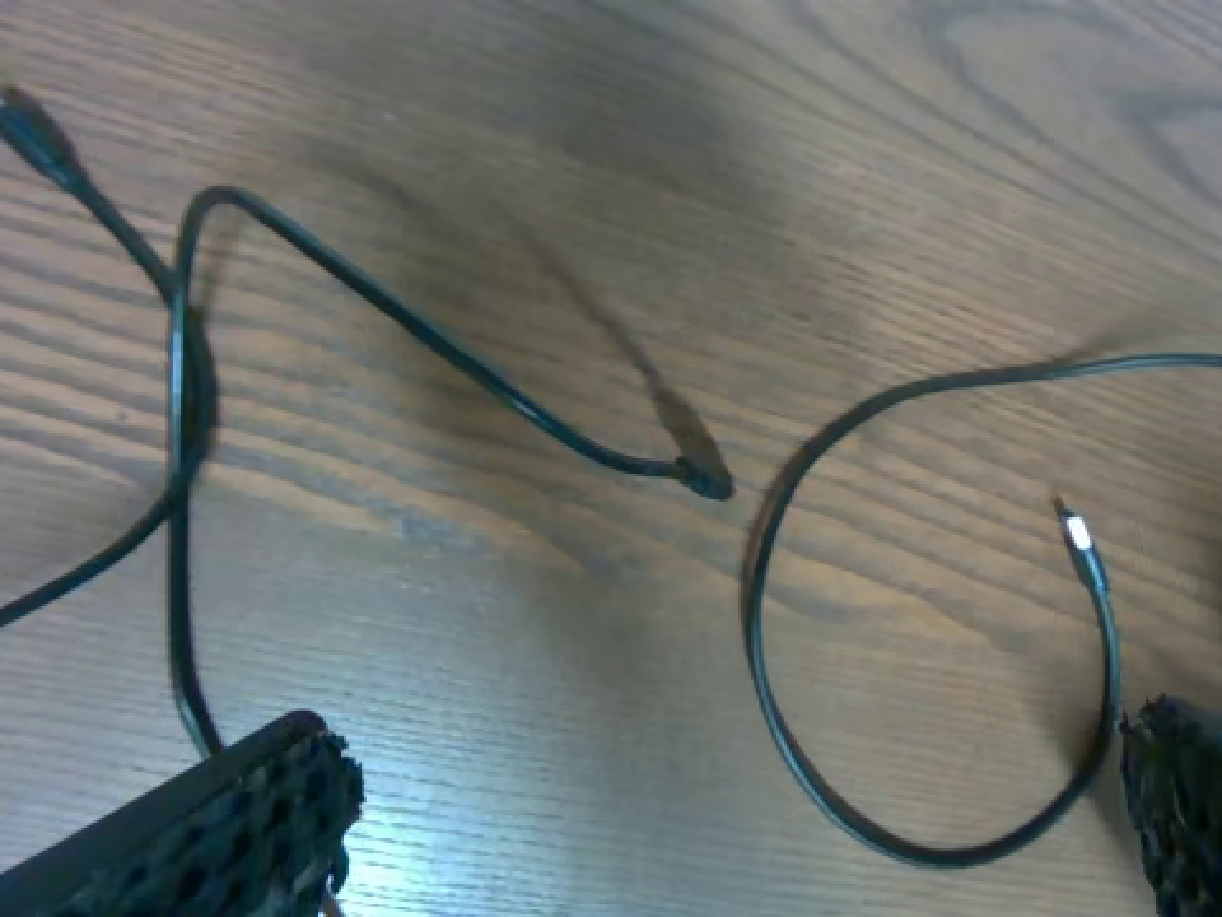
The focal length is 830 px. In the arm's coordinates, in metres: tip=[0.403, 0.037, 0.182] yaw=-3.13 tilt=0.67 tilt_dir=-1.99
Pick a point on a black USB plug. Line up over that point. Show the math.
Black USB plug: at (19, 118)
Where the gripper would land: (552, 638)
Gap right in the image ≈ -0.158 m
Gap up in the image ≈ 0.149 m
Image right, in the arm's axes = (cos(yaw), sin(yaw)) = (cos(-3.13), sin(-3.13)) = (-1.000, -0.012)
Image up, in the arm's axes = (-sin(yaw), cos(yaw)) = (0.012, -1.000)
Move = gap right * image right + gap up * image up = -0.158 * (-1.000, -0.012) + 0.149 * (0.012, -1.000) = (0.160, -0.147) m
New position = tip + move = (0.403, 0.037) + (0.160, -0.147) = (0.563, -0.110) m
Distance to move = sqrt(0.160^2 + (-0.147)^2) = 0.217 m
Already lined up (within 0.02 m)? 0.217 >= 0.02, so no
